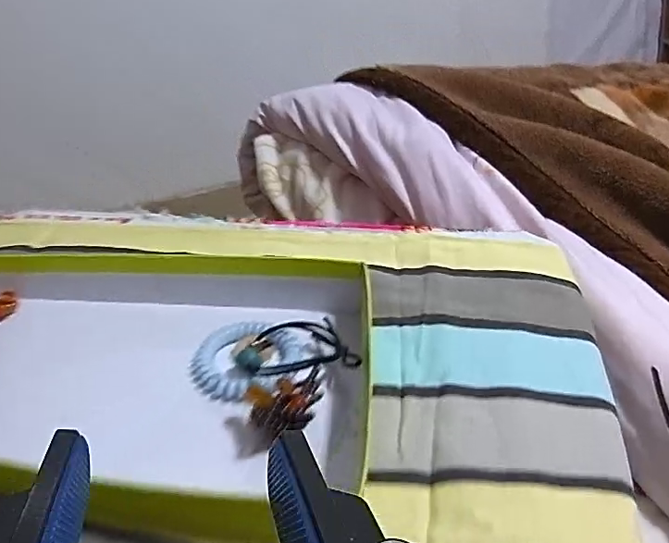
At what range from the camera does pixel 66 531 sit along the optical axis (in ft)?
0.28

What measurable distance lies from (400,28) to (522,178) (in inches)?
40.13

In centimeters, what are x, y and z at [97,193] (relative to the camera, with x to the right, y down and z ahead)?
(-56.0, -19.3, 127.4)

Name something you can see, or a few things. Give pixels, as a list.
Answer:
- light blue coil hair tie [221, 369]

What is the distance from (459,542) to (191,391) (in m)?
0.15

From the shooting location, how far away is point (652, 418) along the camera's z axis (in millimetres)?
331

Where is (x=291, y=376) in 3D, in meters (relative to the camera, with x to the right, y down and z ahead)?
(-0.020, 0.050, 0.269)

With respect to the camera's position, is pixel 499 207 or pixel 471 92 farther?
pixel 471 92

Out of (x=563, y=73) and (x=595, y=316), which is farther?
(x=563, y=73)

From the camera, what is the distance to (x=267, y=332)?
0.29m

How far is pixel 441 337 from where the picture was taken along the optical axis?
30.6 centimetres

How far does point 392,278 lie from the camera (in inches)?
13.87

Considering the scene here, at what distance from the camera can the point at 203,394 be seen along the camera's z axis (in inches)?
10.58

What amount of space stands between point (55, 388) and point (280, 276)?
5.43 inches

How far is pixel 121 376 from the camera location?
0.911 ft

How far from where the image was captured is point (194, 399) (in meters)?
0.27

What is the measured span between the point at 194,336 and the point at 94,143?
107.2cm

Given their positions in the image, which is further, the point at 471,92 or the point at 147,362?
the point at 471,92
